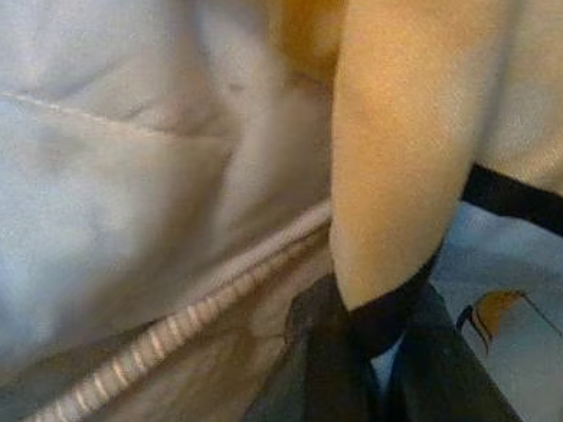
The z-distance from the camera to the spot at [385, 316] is 68 mm.
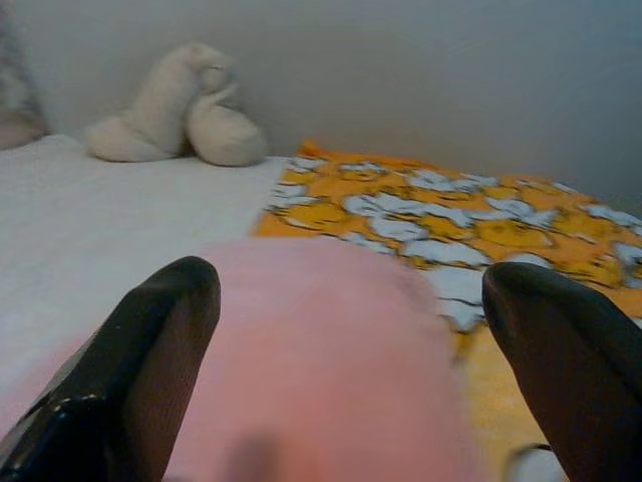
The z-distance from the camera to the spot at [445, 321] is 435 mm.
